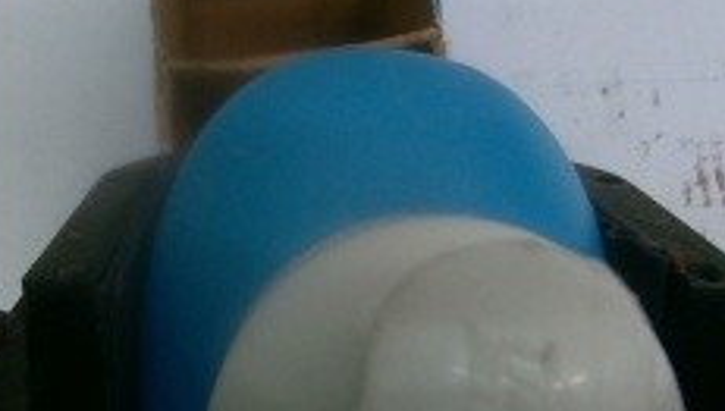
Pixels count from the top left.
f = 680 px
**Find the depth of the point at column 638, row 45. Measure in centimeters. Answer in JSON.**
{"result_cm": 42}

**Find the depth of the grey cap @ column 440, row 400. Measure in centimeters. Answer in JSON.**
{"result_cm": 5}

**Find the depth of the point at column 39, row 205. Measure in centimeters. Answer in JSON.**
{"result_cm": 37}

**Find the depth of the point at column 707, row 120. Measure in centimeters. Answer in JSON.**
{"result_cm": 43}

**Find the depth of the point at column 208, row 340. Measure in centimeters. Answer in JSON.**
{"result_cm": 7}

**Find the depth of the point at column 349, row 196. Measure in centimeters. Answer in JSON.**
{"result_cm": 7}

